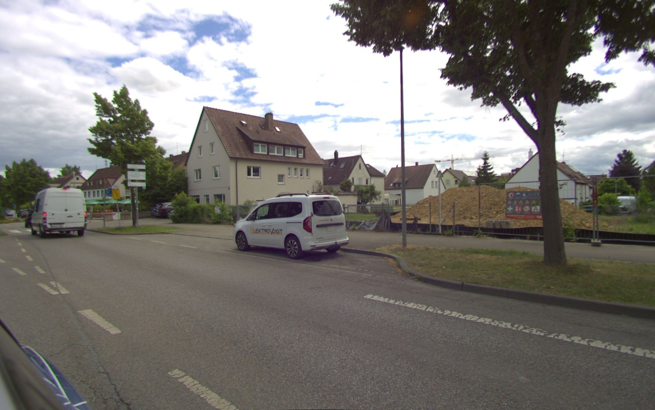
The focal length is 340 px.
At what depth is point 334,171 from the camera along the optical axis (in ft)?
184

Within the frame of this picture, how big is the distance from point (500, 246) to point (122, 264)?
1073 centimetres

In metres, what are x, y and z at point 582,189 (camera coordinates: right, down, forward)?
(45.62, -2.53, 59.58)

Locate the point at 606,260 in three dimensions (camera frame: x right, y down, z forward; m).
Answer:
(6.29, 1.21, 7.55)

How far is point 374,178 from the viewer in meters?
57.6

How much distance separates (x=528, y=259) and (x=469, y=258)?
122 cm

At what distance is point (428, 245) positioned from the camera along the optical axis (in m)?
10.6

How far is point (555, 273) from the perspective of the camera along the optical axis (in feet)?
20.4

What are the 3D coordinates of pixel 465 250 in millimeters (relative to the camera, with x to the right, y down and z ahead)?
(3913, 1243, 9292)

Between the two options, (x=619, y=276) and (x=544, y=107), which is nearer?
(x=619, y=276)

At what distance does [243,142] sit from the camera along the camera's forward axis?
3923cm

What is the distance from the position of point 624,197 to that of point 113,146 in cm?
5482

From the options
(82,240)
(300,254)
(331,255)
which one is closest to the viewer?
(300,254)

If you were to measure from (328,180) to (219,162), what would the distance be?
2123 centimetres

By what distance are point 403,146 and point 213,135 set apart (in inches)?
1276

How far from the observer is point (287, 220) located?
985 cm

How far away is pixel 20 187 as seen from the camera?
59.2 metres

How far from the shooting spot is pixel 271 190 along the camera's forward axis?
40.1 m

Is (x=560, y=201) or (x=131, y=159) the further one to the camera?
(x=131, y=159)

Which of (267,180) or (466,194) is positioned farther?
(267,180)

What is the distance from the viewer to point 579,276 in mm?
5992

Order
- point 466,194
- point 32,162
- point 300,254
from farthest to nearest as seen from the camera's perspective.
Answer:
1. point 32,162
2. point 466,194
3. point 300,254

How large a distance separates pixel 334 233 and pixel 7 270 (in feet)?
27.4
